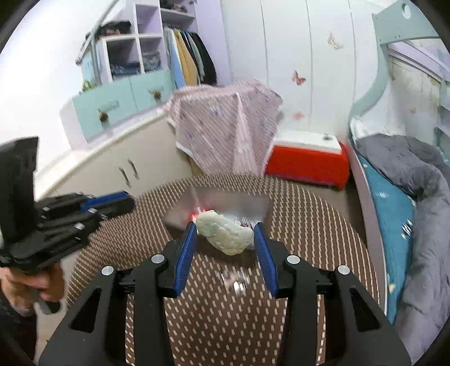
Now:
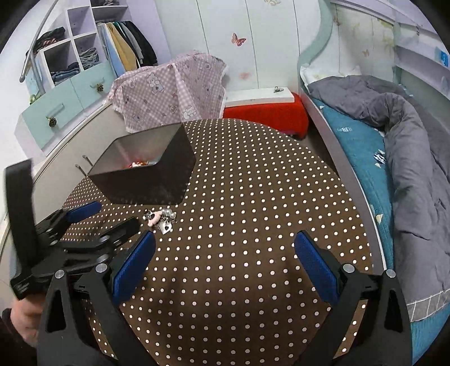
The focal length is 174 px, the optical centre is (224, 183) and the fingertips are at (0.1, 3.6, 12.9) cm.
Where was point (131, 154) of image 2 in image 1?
[202, 198]
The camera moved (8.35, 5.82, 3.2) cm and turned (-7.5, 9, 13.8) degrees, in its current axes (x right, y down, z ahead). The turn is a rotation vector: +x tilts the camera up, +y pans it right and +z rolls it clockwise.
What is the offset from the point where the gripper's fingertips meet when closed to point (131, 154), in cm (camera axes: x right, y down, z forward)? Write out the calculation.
Match in image 1: (202, 198)
Lens distortion: too large to triangulate
Depth ≈ 27.7 cm
Right of the camera ≈ -16.6 cm
Down from the camera ≈ -5.1 cm
From the fingertips = (right, down, depth) - fingertips = (-16.6, -5.1, 27.7) - (0.1, 3.6, 12.9) = (-16.7, -8.7, 14.8) cm
Between the fingers? no
